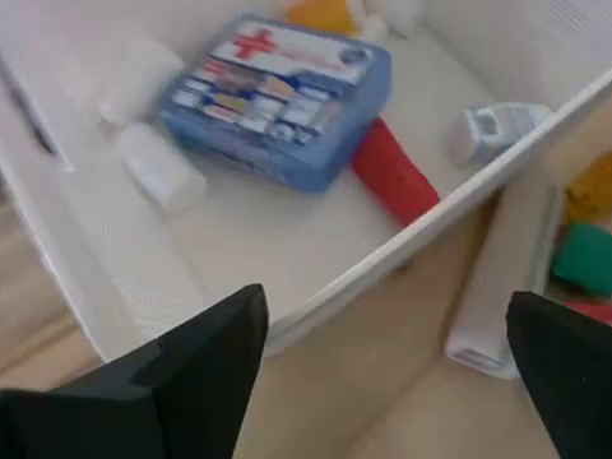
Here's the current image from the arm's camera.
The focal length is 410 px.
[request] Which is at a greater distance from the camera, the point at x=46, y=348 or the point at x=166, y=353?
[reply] The point at x=46, y=348
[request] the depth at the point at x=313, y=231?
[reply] ~32.6 cm
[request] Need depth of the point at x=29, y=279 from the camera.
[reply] ~34.1 cm
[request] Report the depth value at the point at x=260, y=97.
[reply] ~31.6 cm
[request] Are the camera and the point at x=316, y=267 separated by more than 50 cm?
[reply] No
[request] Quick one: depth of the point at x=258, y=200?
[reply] ~33.8 cm
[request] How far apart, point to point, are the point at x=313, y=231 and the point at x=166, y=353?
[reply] ~25.8 cm
